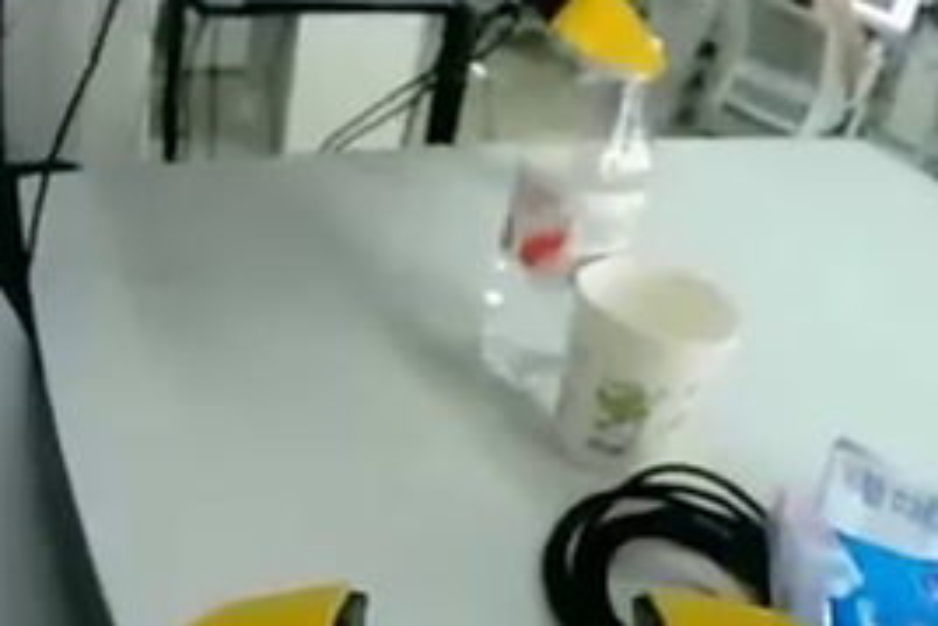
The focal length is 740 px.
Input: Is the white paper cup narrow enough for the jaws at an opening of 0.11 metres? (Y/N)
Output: Y
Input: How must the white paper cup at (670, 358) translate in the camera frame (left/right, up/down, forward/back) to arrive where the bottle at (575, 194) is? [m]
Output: left 0.034 metres; up 0.066 metres; forward 0.033 metres
